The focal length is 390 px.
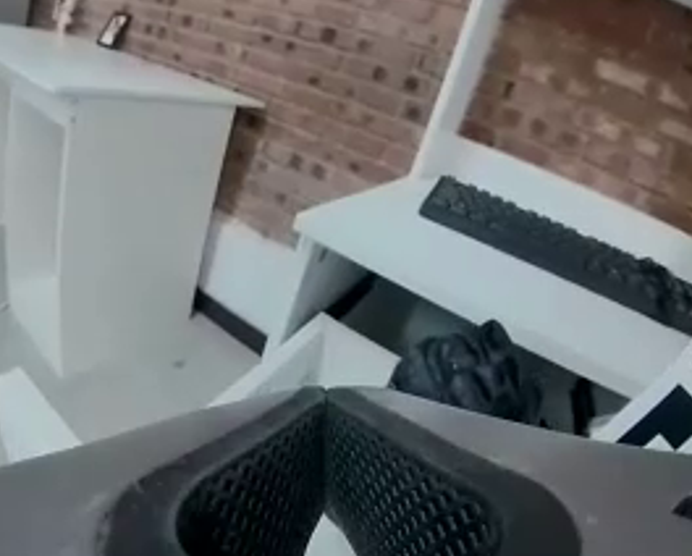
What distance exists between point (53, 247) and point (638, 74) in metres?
1.455

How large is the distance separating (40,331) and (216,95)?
2.624 feet

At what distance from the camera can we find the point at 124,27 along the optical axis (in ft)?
3.815

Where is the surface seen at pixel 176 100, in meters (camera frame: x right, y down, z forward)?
(-0.377, -0.383, 0.773)

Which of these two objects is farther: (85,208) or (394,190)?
(85,208)

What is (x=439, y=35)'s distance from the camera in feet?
2.645

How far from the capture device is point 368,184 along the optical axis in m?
1.005

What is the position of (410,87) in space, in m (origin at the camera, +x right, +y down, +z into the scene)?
(0.161, -0.450, 0.876)

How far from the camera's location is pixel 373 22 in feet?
2.790

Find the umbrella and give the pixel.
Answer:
[475,368]

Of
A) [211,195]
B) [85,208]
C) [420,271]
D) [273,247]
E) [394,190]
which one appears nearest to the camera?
[420,271]

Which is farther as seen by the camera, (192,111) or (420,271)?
(192,111)

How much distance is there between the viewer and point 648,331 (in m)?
0.363

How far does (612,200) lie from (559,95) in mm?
252

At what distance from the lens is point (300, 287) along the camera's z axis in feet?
1.234

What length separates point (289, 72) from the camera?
984 millimetres

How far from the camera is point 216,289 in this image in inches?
50.21

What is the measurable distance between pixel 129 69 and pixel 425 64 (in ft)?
2.649
